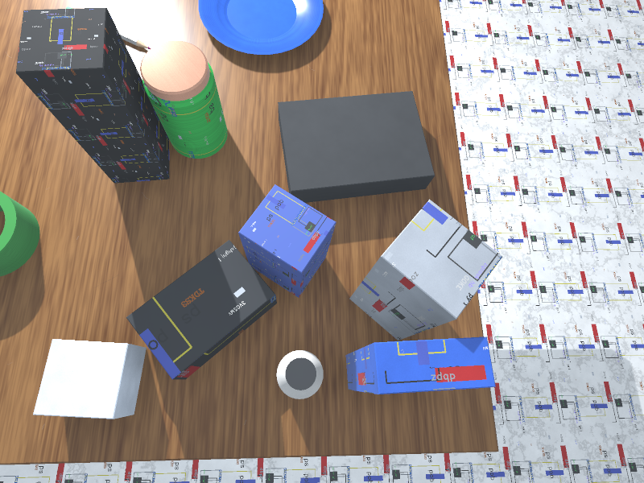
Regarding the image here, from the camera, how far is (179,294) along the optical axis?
1.504 feet

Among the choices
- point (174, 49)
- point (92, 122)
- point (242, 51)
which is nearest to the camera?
point (92, 122)

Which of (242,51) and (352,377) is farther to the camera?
(242,51)

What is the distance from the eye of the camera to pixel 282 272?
1.480 feet

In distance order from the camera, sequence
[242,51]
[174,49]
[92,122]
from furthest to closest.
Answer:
[242,51] > [174,49] > [92,122]

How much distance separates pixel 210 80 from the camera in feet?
1.56

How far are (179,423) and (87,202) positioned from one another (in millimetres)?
305

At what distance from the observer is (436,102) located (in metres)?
0.64

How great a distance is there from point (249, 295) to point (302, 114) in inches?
10.16

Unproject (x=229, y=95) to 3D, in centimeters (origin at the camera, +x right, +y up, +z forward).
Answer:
(-13.6, 21.6, 61.4)

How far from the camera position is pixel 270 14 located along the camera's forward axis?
662 mm

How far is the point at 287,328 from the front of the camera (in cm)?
51.3

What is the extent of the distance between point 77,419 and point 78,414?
0.07m

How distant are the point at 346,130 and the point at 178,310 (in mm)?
312

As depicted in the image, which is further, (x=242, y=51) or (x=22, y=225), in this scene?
(x=242, y=51)

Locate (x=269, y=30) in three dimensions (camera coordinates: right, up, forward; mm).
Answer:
(-83, 331, 652)

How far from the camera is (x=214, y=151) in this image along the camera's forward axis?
570 mm

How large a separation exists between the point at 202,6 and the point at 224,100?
6.48 inches

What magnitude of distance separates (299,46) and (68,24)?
35.5 cm

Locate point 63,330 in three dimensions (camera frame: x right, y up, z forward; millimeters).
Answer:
(-306, -105, 493)

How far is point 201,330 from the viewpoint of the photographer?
0.45 metres

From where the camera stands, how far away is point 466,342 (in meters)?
0.34
